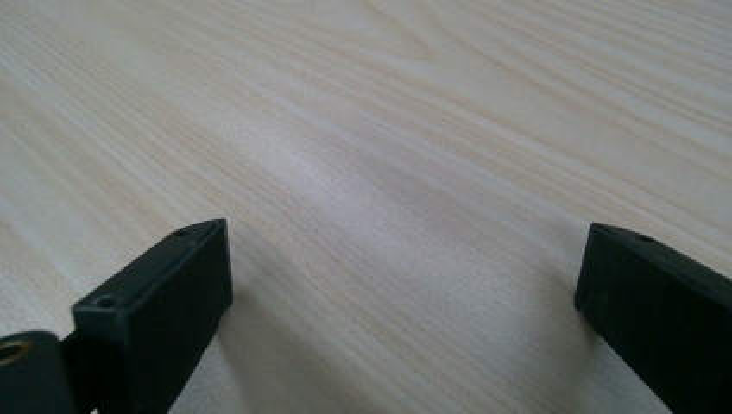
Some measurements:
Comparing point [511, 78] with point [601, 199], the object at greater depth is point [511, 78].
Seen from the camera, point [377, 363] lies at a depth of 9.1 centimetres.
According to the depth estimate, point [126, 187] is 11.5 centimetres from the camera.
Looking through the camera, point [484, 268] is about 10.2 centimetres away.
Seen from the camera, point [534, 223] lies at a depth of 10.8 centimetres.
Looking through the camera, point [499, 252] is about 10.4 centimetres away.
